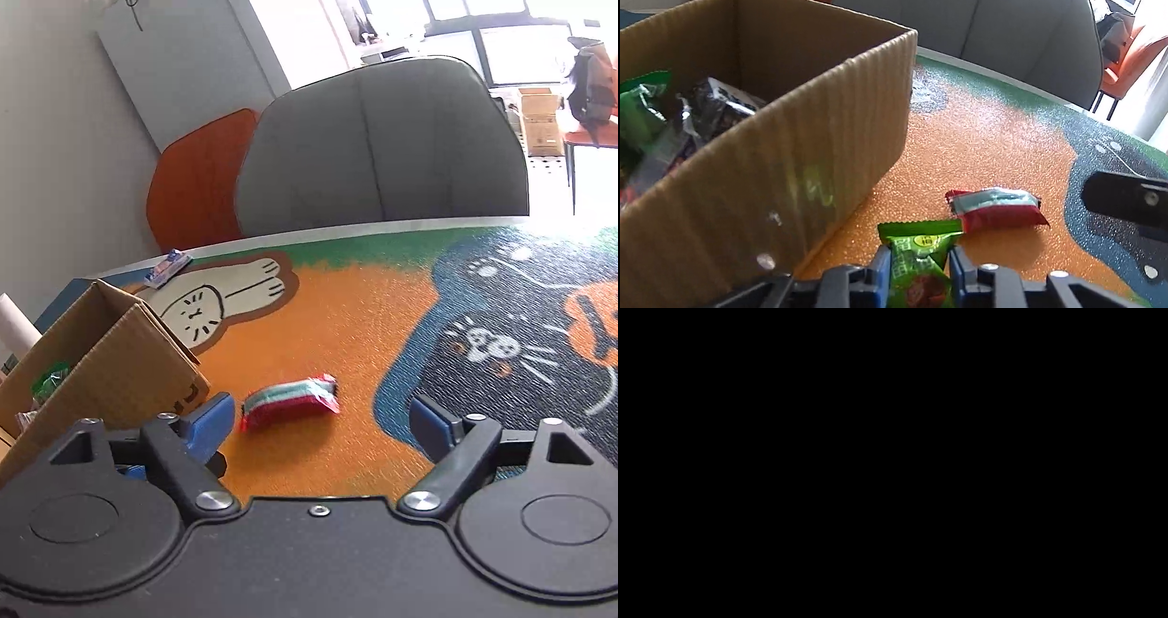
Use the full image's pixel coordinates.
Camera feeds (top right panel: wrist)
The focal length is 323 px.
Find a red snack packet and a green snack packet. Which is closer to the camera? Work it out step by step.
Red snack packet: at (996, 211), depth ≈ 19.3 cm
Green snack packet: at (920, 260), depth ≈ 12.8 cm
Compare the depths: 12.8 < 19.3
Answer: green snack packet
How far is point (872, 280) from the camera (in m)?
0.10
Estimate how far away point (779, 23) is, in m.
0.17
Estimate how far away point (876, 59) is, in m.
0.12
